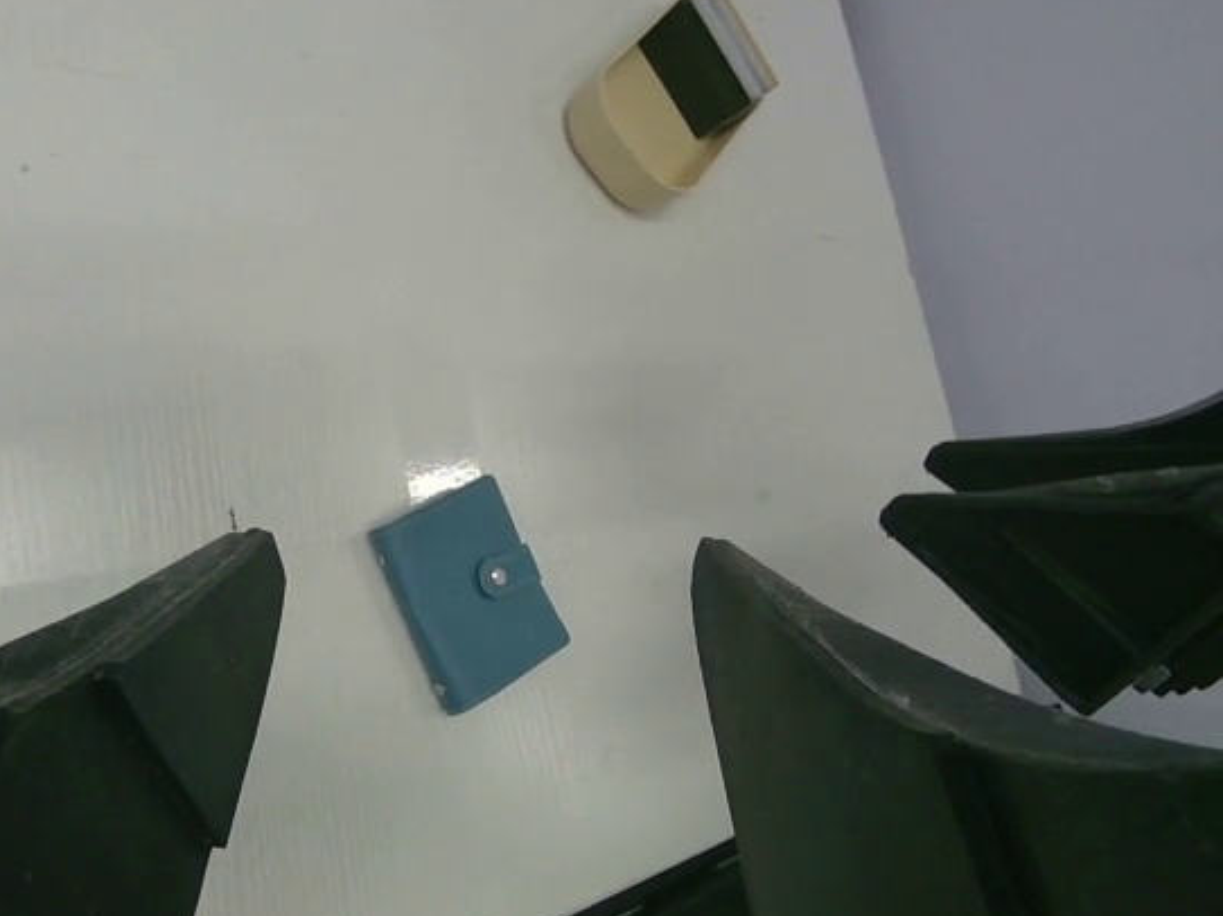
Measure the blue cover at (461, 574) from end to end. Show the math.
Physical size: about 10.3 cm
Endpoints: (429, 501), (510, 682)
Size in the image = sqrt((510 - 429)^2 + (682 - 501)^2) = 198 px
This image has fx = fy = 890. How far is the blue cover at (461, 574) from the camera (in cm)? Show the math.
Distance from the camera = focal length * physical size / size in the image = 890 * 10.3 / 198 = 46.3 cm
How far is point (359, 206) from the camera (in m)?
0.50
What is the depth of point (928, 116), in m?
0.83
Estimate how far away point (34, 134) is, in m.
0.41
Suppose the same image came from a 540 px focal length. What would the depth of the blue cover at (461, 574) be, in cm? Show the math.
Distance from the camera = focal length * physical size / size in the image = 540 * 10.3 / 198 = 28.1 cm
